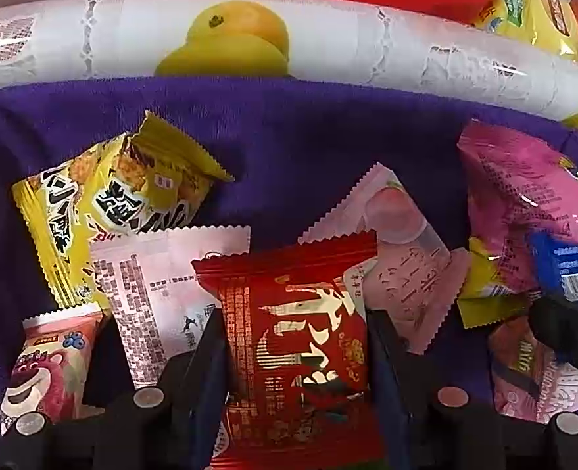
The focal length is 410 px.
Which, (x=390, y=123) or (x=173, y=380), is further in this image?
(x=390, y=123)

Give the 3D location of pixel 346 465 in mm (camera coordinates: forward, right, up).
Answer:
(102, 16, -66)

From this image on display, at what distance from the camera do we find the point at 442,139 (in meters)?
0.196

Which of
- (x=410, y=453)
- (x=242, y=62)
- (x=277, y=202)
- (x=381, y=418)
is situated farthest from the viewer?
(x=277, y=202)

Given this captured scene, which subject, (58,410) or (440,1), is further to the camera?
(440,1)

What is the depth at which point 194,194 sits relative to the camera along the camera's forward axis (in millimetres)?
147

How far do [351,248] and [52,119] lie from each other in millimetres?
126

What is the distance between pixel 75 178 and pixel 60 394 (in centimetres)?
7.6

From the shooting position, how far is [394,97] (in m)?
0.178

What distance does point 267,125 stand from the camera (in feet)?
0.559

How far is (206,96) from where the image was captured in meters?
0.155

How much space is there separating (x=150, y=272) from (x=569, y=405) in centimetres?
17.8

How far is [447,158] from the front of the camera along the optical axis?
203 millimetres

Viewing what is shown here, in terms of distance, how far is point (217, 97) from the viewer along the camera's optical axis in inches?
6.16

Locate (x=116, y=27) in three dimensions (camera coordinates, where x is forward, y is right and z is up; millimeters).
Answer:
(127, -65, 77)

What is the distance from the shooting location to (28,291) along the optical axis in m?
0.134

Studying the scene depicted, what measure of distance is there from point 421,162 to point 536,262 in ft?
0.263

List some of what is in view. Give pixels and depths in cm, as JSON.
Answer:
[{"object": "bear-print pink packet", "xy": [49, 367], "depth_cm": 11.0}, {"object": "rolled fruit-print sheet", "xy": [240, 38], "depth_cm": 14.1}, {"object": "red packet", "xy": [299, 353], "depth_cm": 10.3}, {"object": "yellow packet", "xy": [89, 215], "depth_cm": 11.8}]
